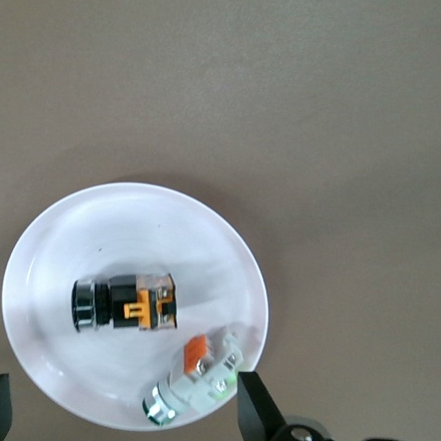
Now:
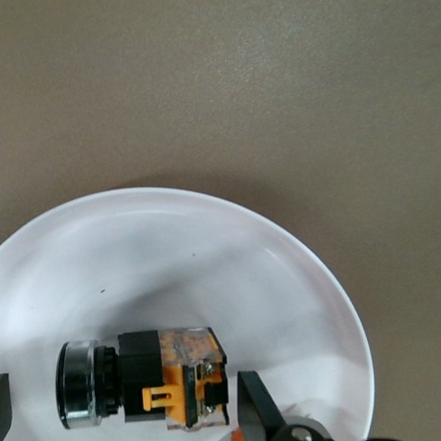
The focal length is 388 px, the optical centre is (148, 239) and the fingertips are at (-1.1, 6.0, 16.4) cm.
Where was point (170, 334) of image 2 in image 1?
[143, 277]
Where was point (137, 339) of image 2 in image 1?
[121, 278]
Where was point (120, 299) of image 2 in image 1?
[111, 255]
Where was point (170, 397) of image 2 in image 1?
[141, 310]
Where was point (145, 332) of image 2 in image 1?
[127, 276]
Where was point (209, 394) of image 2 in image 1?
[165, 309]
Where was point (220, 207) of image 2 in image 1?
[174, 195]
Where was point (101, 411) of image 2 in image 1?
[99, 321]
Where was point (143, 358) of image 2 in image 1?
[125, 289]
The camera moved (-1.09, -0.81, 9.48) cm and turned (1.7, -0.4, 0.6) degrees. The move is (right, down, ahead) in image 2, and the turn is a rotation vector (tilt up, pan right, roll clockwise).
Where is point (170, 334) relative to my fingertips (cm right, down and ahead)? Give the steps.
Same point in image 1: (143, 277)
Lens distortion: small
Without the rotation = (143, 277) rotated by (-1.7, 0.4, -0.6) degrees = (146, 289)
Parallax in y = 289 - 334 = -45 px
Pixels from centre = 289 - 239 = 50 px
Depth = (focal length * move down - pixels from centre * move ahead) / parallax = (388 * (-0.81) - 50 * 9.48) / (-45) = (-314.28 - 474) / (-45) = -788.28 / (-45) = 17.5 cm
Right of the camera = (x - centre x) * depth / focal length = (170 - 148) * 17.5 / 388 = 1.0 cm
Down from the camera = (y - centre y) * depth / focal length = (334 - 239) * 17.5 / 388 = 4.3 cm
Offset = (right, down, depth) - fingertips = (1.0, 4.3, 17.5) - (-1.1, 6.0, 16.4) = (2.1, -1.7, 1.1) cm
Would closing now pinch that exact spot? maybe
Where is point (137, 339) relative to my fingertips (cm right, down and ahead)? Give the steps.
Same point in image 1: (121, 278)
Lens distortion: small
Without the rotation = (121, 278) rotated by (-1.7, 0.4, -0.6) degrees = (124, 290)
Parallax in y = 290 - 339 = -49 px
Pixels from centre = 290 - 239 = 51 px
Depth = (focal length * move down - pixels from centre * move ahead) / parallax = (388 * (-0.81) - 51 * 9.48) / (-49) = (-314.28 - 483.48) / (-49) = -797.76 / (-49) = 16.3 cm
Right of the camera = (x - centre x) * depth / focal length = (137 - 148) * 16.3 / 388 = -0.5 cm
Down from the camera = (y - centre y) * depth / focal length = (339 - 239) * 16.3 / 388 = 4.2 cm
Offset = (right, down, depth) - fingertips = (-0.5, 4.2, 16.3) - (-1.1, 6.0, 16.4) = (0.6, -1.8, -0.1) cm
Would closing now pinch that exact spot? maybe
